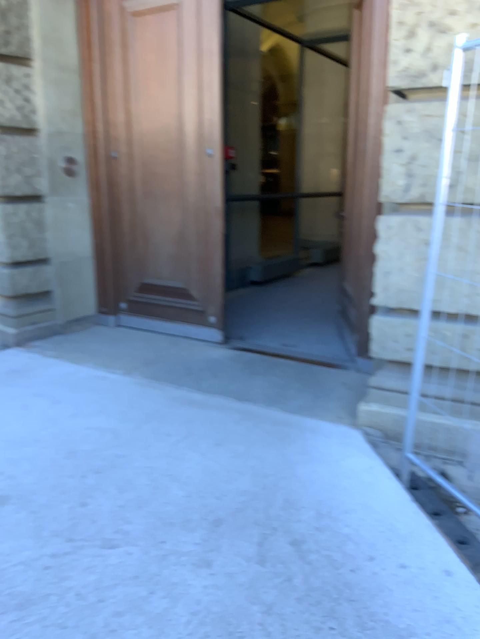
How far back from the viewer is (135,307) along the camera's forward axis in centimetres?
467

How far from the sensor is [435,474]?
2410 mm

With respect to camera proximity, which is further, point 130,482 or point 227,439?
point 227,439

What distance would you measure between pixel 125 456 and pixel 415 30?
237cm

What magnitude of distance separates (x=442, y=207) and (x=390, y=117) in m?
0.49

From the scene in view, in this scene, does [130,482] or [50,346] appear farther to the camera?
[50,346]

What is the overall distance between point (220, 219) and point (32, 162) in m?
1.56

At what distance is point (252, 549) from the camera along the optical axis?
2.01 meters

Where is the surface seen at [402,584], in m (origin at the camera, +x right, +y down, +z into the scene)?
(0.55, 0.91, 1.85)

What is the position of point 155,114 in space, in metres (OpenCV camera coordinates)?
(-0.66, -1.57, 4.16)

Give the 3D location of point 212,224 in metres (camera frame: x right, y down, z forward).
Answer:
(-0.22, -0.71, 4.11)

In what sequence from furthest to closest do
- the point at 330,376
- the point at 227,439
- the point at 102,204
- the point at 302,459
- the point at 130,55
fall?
1. the point at 102,204
2. the point at 130,55
3. the point at 330,376
4. the point at 227,439
5. the point at 302,459

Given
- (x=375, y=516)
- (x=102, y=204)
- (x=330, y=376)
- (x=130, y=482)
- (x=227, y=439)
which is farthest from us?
(x=102, y=204)

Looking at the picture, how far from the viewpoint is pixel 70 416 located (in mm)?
3059

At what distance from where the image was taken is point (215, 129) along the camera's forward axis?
395cm

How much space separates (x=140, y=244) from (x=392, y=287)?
8.12 ft

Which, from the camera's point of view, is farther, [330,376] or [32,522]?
[330,376]

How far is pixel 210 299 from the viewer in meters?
4.26

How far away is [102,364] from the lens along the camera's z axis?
385 centimetres

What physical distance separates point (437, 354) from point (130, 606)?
5.80 ft

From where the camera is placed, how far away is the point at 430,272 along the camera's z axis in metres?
2.39

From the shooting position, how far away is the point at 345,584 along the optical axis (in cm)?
185

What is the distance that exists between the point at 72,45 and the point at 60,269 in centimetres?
180
